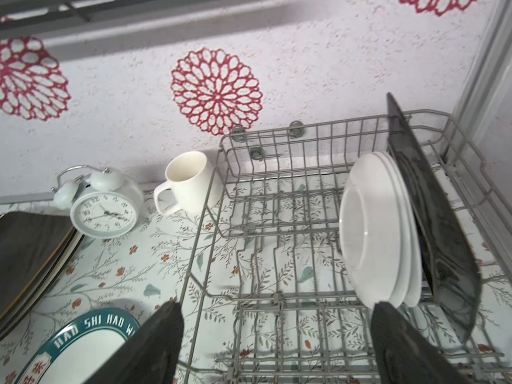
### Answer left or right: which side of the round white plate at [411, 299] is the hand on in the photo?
Left.

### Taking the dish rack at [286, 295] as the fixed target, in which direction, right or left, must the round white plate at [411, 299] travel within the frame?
Left.

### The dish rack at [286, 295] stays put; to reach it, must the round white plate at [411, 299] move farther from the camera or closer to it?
Farther.

